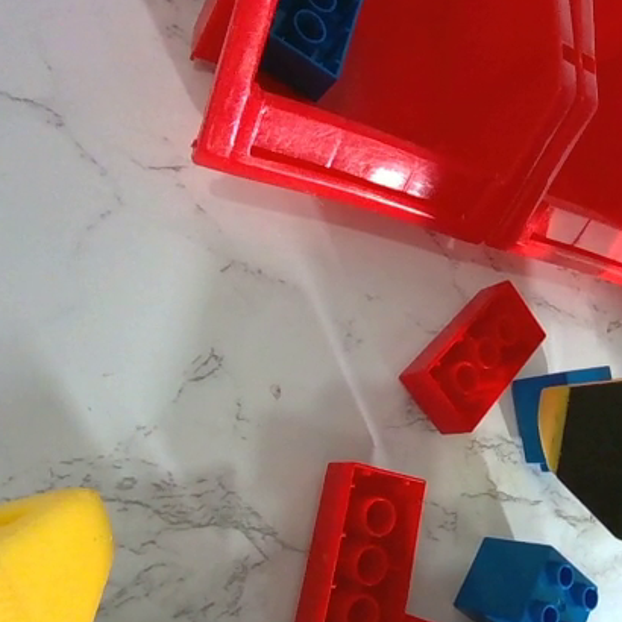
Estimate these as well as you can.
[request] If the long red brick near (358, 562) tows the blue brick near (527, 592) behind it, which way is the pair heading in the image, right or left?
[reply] left
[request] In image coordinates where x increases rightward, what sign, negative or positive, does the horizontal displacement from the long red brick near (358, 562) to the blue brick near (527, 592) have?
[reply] positive
